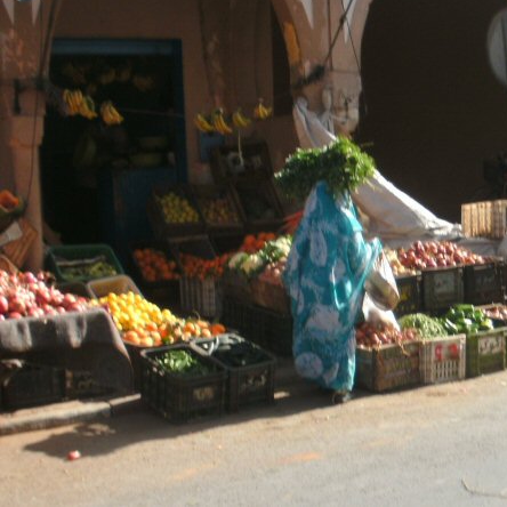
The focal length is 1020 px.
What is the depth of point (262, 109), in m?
10.91
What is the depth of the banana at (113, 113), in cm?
1052.3
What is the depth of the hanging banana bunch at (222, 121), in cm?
1110.2
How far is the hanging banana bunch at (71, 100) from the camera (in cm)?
961.7
